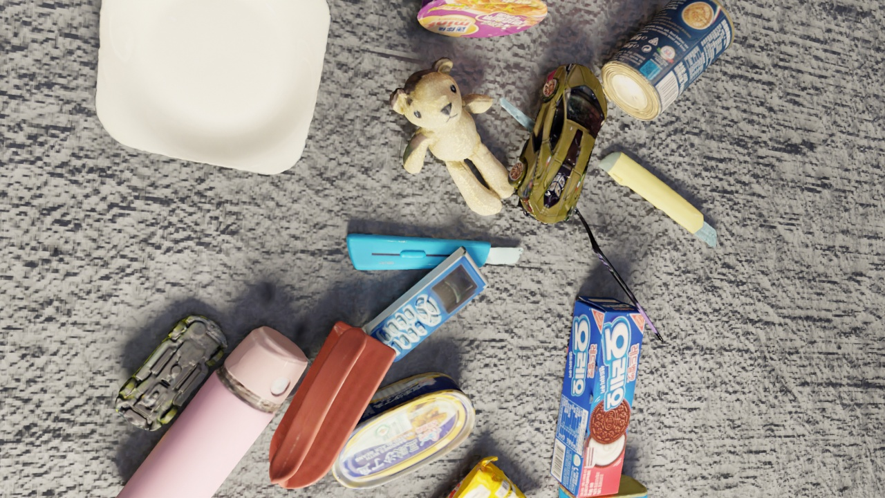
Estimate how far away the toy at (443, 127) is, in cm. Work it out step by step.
Opposite edges: (445, 57), (482, 215)
Real span across the line of sight ≈ 14.9 cm
Span in pixels = √((482 − 445)² + (215 − 57)²) = 162 px
Focal length ≈ 630 px
Distance from the camera = focal length × real span / span in pixels = 630 × 14.9 / 162 = 57.9 cm
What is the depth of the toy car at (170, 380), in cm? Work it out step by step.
Opposite edges: (213, 321), (131, 423)
Real span across the line of sight ≈ 11.3 cm
Span in pixels = √((213 − 131)² + (423 − 321)²) = 131 px
Distance from the camera = focal length × real span / span in pixels = 630 × 11.3 / 131 = 54.3 cm
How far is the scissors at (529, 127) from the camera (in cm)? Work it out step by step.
Opposite edges: (556, 70), (511, 182)
Real span across the line of sight ≈ 11.8 cm
Span in pixels = √((556 − 511)² + (182 − 70)²) = 121 px
Distance from the camera = focal length × real span / span in pixels = 630 × 11.8 / 121 = 61.4 cm
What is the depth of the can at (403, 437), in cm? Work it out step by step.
Opposite edges: (332, 472), (472, 402)
Real span across the line of sight ≈ 15.2 cm
Span in pixels = √((472 − 332)² + (472 − 402)²) = 157 px
Distance from the camera = focal length × real span / span in pixels = 630 × 15.2 / 157 = 61.0 cm
